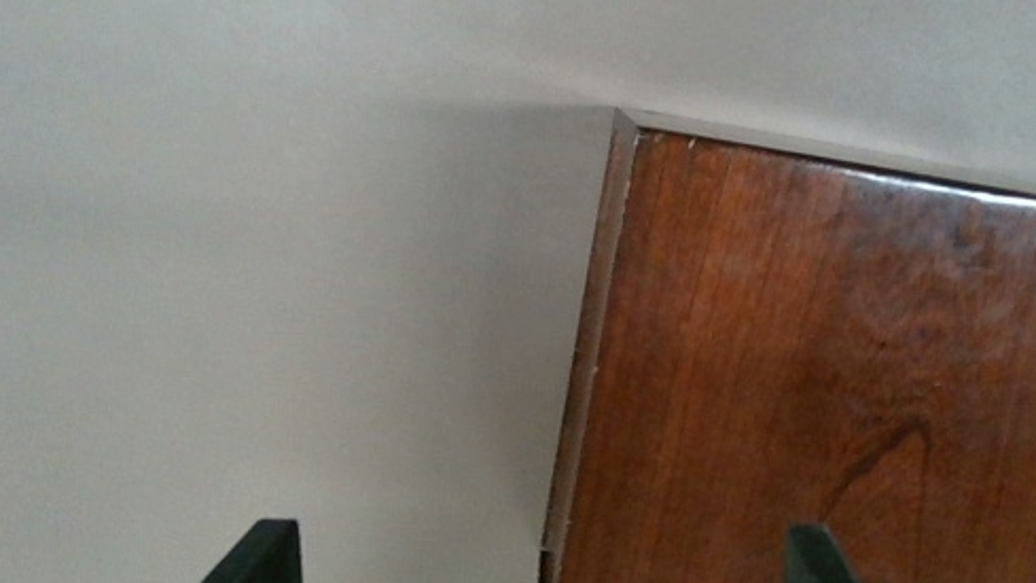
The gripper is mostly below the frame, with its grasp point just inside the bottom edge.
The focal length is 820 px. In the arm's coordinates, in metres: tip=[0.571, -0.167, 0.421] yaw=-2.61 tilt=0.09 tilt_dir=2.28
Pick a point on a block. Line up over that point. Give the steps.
Block: pixel (886, 352)
Going straight down, the gripper lands at: (568, 235)
Gap right in the picture ~ 0.151 m
Gap up in the picture ~ -0.026 m
Picture right, in the arm's axes = (cos(yaw), sin(yaw)) = (cos(-2.61), sin(-2.61)) = (-0.862, -0.507)
Picture up, in the arm's axes = (-sin(yaw), cos(yaw)) = (0.507, -0.862)
Move = gap right * picture right + gap up * picture up = 0.151 * (-0.862, -0.507) + (-0.026) * (0.507, -0.862) = (-0.143, -0.054) m
Target = tip + move = (0.571, -0.167) + (-0.143, -0.054) = (0.428, -0.221) m
Distance to move = sqrt((-0.143)**2 + (-0.054)**2) = 0.153 m
Lined up before the move (within 0.02 m)? 0.153 >= 0.02, so no
